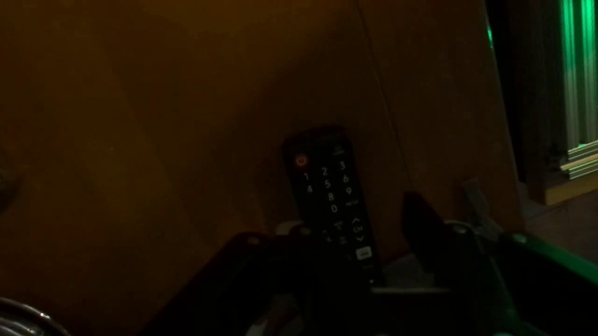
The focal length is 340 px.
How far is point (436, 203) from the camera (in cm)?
25.7
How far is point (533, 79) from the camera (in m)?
0.377
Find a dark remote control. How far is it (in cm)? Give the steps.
Position in the image: (316, 150)
Endpoints: (302, 218), (364, 203)
Apparent size = sqrt((364 - 302)**2 + (218 - 203)**2) = 64 px
Actual size ~ 4.0 cm
Distance from the camera = focal length * actual size / apparent size = 340 * 4.0 / 64 = 21.2 cm
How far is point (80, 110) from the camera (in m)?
0.209
